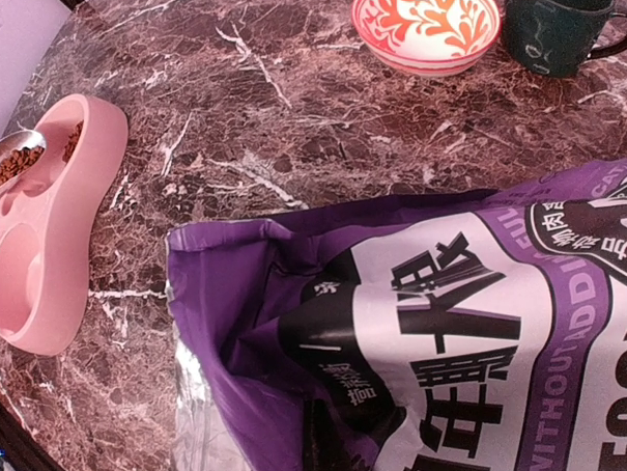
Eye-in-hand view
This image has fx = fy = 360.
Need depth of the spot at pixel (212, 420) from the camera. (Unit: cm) I'd say 23.8 cm.
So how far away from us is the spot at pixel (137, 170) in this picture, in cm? I'd estimate 32.7 cm.
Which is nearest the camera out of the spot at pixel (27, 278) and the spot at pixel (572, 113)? The spot at pixel (572, 113) is the nearer one.
